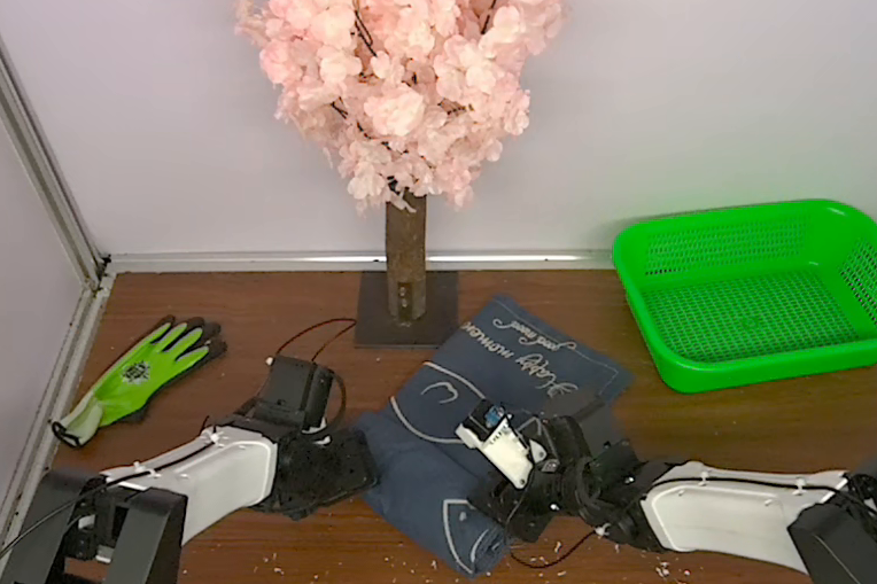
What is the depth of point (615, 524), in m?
0.719
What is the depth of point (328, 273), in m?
1.221
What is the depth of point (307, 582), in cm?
92.0
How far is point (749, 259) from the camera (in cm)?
121.1
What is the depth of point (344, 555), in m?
0.942
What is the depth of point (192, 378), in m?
1.101
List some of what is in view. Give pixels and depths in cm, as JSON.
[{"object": "green plastic basket", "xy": [777, 292], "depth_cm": 118.6}]
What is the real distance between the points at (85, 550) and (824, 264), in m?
1.047
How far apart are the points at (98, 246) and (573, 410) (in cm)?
84.3
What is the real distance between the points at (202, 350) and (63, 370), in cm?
22.5
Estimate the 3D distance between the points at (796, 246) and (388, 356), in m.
0.614
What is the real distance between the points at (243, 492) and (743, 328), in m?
0.753
